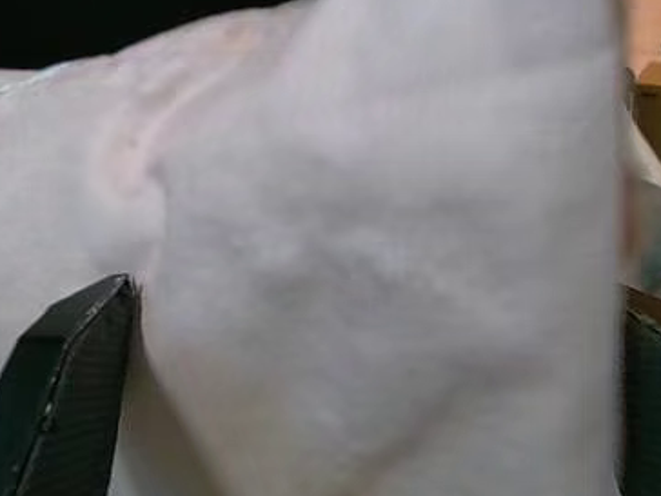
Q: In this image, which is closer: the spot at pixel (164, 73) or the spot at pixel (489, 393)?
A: The spot at pixel (489, 393).
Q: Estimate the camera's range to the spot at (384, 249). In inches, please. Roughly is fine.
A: About 3 inches.
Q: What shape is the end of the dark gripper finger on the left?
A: Tapered, with an angled tip
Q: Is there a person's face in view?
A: No, there isn't
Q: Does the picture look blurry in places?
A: Yes, it does
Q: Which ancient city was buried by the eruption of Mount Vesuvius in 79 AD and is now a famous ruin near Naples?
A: It was Pompeii.
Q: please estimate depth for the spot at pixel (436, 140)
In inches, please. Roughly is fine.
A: About 3 inches.
